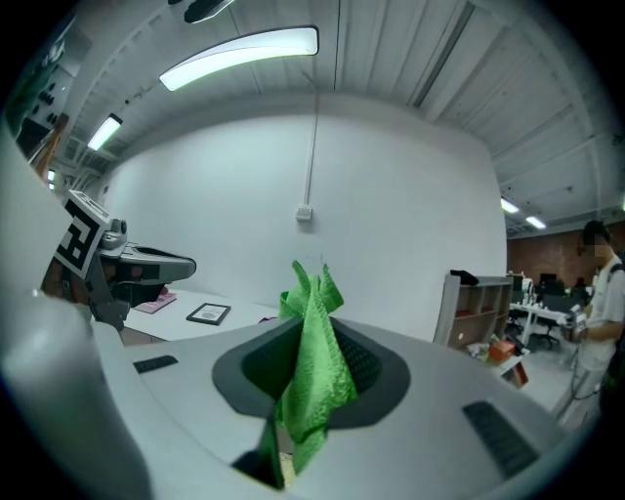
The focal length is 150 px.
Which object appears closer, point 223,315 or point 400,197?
point 223,315

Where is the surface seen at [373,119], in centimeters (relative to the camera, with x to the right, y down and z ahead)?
(46.6, -99.2, 87.5)

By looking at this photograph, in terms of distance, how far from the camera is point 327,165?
862 mm

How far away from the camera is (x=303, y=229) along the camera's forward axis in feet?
2.77

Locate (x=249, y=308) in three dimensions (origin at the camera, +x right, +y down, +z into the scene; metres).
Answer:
(-0.356, 0.337, 0.751)

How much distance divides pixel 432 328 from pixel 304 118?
5.812ft

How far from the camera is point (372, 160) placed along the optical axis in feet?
2.78

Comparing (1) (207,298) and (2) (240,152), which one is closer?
(1) (207,298)

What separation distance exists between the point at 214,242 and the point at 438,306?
1.57 m

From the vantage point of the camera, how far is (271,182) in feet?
2.87

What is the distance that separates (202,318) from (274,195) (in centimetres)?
76.1

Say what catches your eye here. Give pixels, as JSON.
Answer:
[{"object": "cloth", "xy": [314, 372]}]

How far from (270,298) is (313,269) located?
1.028 feet

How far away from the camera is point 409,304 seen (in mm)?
787

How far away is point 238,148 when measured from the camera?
90.5 cm

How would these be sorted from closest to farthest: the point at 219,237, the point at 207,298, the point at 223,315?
the point at 223,315 → the point at 207,298 → the point at 219,237

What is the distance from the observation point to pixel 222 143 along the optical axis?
0.92 m

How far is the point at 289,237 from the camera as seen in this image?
84.8 centimetres
